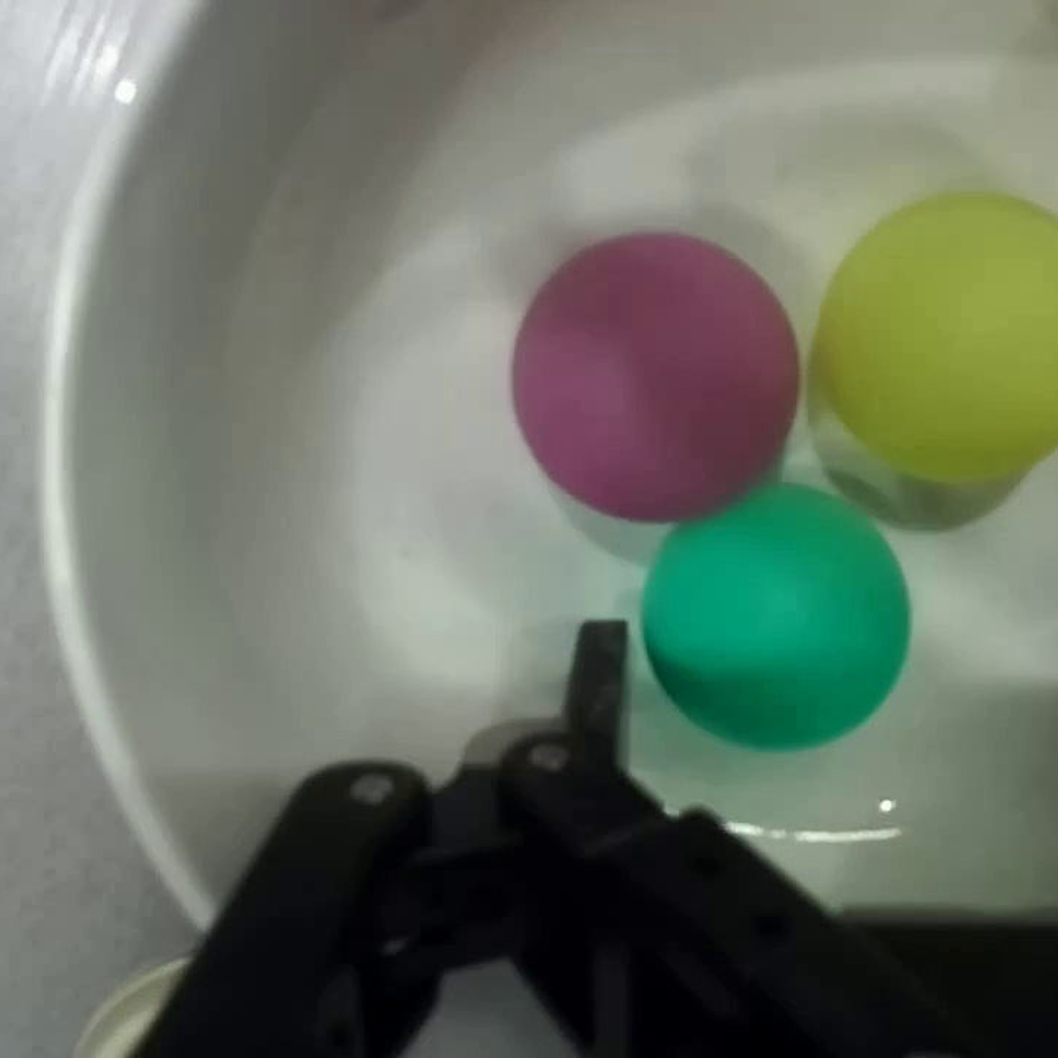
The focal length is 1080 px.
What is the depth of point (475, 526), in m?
0.163
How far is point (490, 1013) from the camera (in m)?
0.141
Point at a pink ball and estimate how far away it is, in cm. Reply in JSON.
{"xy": [657, 376], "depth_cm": 13.5}
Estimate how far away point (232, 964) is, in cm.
8.9
